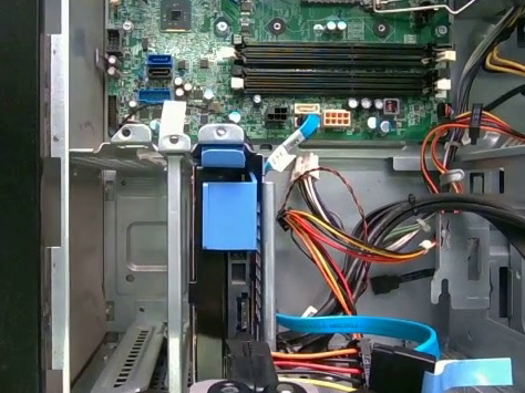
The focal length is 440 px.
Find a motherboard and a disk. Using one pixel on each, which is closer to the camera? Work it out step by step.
Motherboard: pixel (312, 29), depth ≈ 31.0 cm
Disk: pixel (230, 215), depth ≈ 16.8 cm
Depths: 16.8 < 31.0
Answer: disk
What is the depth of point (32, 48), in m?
0.150
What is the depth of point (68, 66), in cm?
15.7
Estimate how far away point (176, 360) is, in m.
0.171
